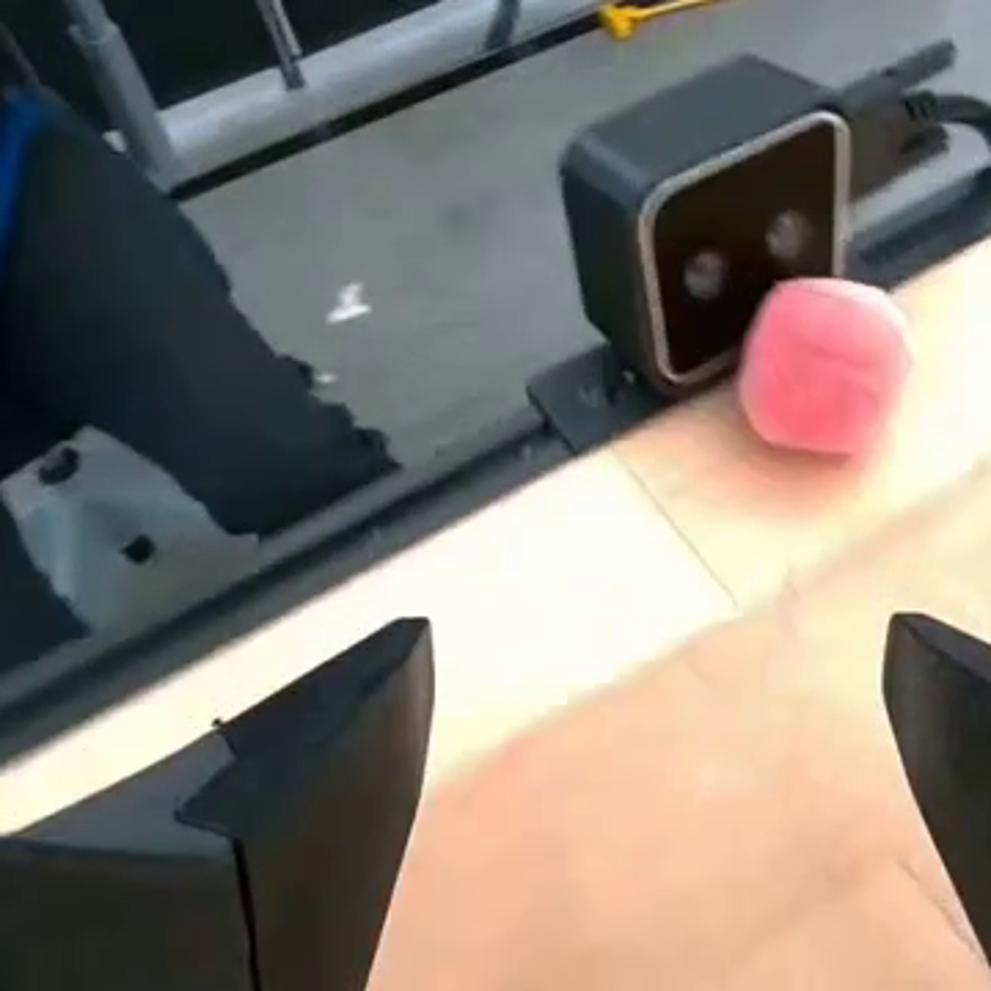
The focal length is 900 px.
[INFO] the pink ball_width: 3 cm.
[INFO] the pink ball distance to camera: 15 cm.
